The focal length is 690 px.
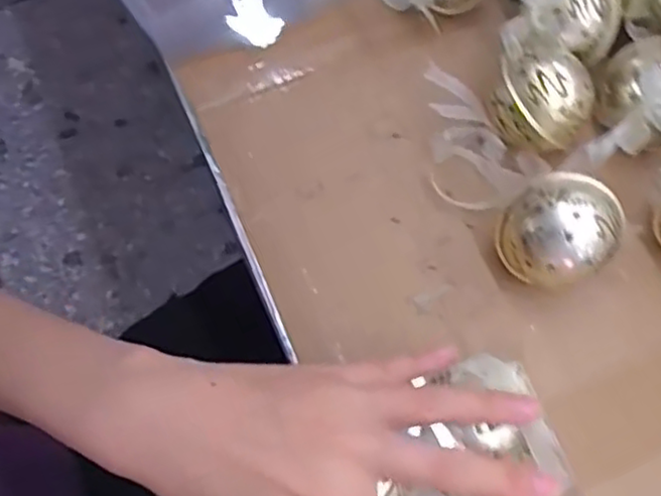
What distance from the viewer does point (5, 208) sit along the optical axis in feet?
4.04

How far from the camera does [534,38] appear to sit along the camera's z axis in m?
0.39

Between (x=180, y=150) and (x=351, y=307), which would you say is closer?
(x=351, y=307)

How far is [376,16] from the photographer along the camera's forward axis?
42.1 centimetres

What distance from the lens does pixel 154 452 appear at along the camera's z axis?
26.8 centimetres

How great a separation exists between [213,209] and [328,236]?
0.91 metres

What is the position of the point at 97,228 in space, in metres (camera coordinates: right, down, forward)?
(-0.413, -0.035, 1.220)

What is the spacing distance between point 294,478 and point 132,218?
103.5 centimetres

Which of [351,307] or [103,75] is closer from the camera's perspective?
[351,307]

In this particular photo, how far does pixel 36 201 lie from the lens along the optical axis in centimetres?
124.3

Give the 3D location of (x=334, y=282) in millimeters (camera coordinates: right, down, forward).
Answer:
(2, 18, 367)

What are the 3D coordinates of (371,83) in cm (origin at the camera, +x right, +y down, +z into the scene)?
(2.4, -9.8, 41.3)

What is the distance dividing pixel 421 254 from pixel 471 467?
133 millimetres

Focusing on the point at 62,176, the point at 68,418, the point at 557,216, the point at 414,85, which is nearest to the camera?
the point at 68,418

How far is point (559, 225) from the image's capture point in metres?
0.33

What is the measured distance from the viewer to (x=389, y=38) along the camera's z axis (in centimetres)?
42.3

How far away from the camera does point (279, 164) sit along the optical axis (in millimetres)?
389

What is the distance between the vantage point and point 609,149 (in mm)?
365

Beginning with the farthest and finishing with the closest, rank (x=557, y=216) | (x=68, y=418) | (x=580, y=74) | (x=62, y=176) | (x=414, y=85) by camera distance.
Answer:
(x=62, y=176) → (x=414, y=85) → (x=580, y=74) → (x=557, y=216) → (x=68, y=418)

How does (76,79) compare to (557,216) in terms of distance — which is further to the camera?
(76,79)

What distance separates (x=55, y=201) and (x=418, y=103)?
1004mm

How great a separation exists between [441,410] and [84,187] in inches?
43.89

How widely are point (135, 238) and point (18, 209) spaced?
21.4 centimetres
